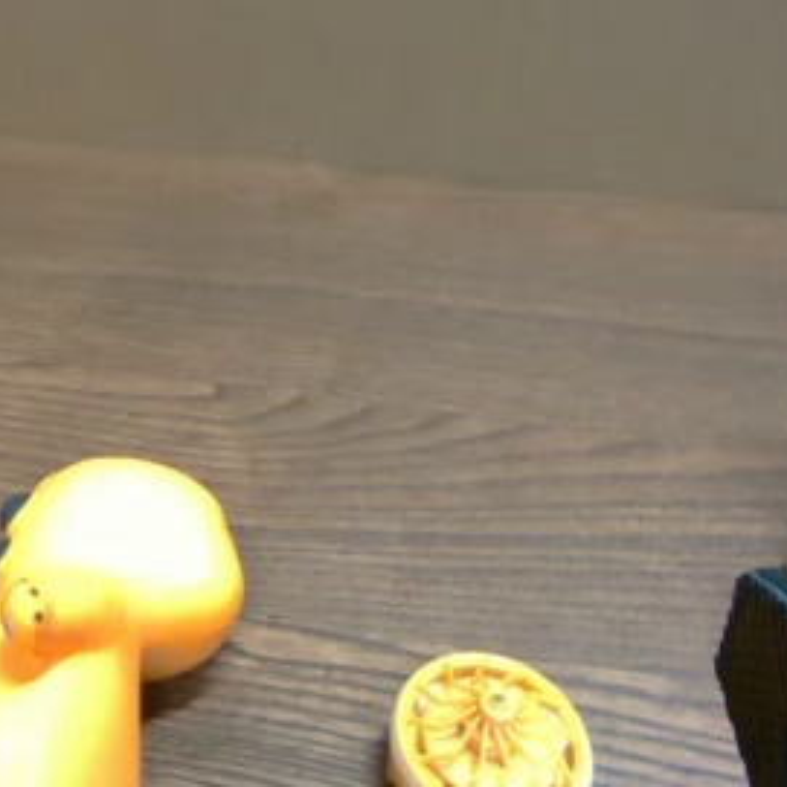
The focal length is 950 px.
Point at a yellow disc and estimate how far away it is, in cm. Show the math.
Position in the image: (483, 724)
Opposite edges: (393, 720), (579, 720)
Apparent size = 579 - 393 = 186 px
Real size ≈ 4.9 cm
Distance = focal length * real size / apparent size = 950 * 4.9 / 186 = 25.0 cm
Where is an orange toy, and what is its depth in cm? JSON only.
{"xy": [114, 596], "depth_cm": 23.1}
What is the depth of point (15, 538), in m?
0.26
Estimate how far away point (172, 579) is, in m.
0.26
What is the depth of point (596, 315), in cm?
47.4
